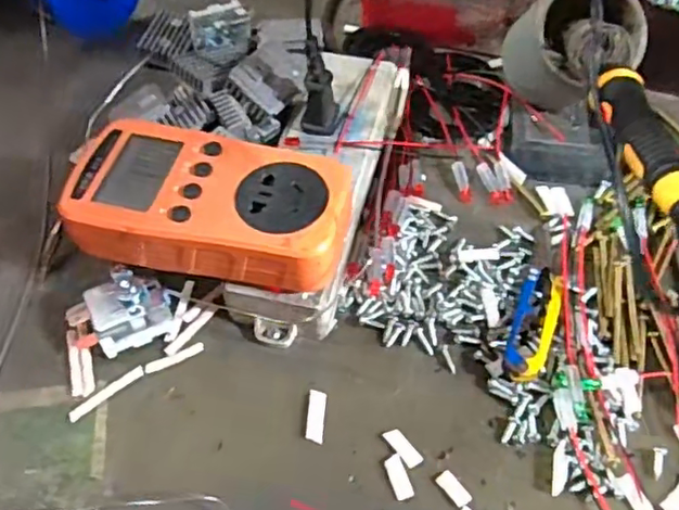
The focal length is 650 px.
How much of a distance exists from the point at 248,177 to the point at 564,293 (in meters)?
0.17

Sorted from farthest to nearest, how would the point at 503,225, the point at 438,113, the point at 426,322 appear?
the point at 438,113 > the point at 503,225 > the point at 426,322

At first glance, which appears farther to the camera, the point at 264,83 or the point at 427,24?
the point at 427,24

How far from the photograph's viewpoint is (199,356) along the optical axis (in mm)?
323

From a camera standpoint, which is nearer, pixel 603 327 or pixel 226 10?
pixel 603 327

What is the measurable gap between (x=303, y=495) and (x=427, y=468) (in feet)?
0.19

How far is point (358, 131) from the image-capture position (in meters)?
0.37

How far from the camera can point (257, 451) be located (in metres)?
0.29

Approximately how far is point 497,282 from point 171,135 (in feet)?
0.60

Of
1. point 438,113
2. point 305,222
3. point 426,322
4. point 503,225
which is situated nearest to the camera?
point 305,222

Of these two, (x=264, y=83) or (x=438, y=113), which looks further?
(x=438, y=113)

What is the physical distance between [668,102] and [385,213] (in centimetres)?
22.1

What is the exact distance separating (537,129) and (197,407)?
0.26m

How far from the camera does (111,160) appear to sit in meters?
0.31

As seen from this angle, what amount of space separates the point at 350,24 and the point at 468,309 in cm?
24.3

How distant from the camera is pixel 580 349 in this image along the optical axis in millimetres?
320

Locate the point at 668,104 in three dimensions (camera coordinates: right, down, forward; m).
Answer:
(0.219, -0.100, 0.434)

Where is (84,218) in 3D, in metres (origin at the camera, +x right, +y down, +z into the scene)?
(-0.114, -0.016, 0.290)

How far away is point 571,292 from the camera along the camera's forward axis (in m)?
0.34

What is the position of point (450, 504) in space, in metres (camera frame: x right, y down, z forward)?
(0.048, 0.108, 0.283)

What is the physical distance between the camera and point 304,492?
0.933 feet

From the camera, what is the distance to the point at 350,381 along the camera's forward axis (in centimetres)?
31.5

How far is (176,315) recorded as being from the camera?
0.33 m
